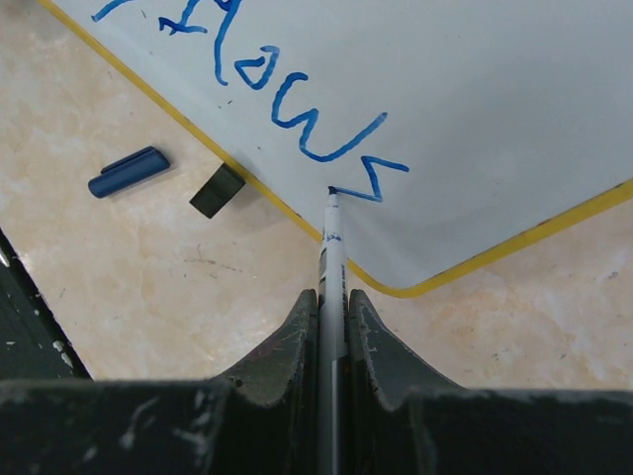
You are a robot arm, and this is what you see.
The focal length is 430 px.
- Estimate the distance that separates the spot at column 327, row 224 and the spot at column 515, row 326. Use cm. Digits only.
= 14.9
- Relative to the camera, is the spot at column 515, row 326 nearer than the spot at column 315, row 92? (Y/N)
= N
- From the camera's point of view, how much farther is the spot at column 327, row 224 than the spot at column 312, row 323, in cm? Digits only.
= 6.0
- Give the depth of the spot at column 43, row 76 relative to the camera. Use cm. Digits only.
= 22.9
- Looking at this photo, what's the depth of the spot at column 434, row 308, in cm? Digits only.
= 24.3
- How far does the camera sit from the spot at column 8, row 342, in cm? Digits only.
= 25.1
